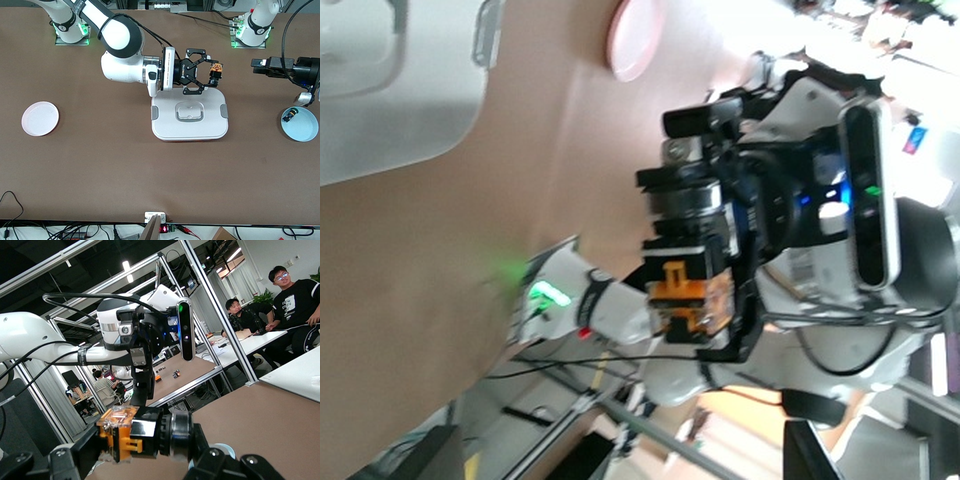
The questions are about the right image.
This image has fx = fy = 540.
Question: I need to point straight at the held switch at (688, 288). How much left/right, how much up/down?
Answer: 2.2 centimetres right; 2.9 centimetres up

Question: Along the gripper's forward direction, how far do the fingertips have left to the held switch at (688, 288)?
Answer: 7.6 centimetres

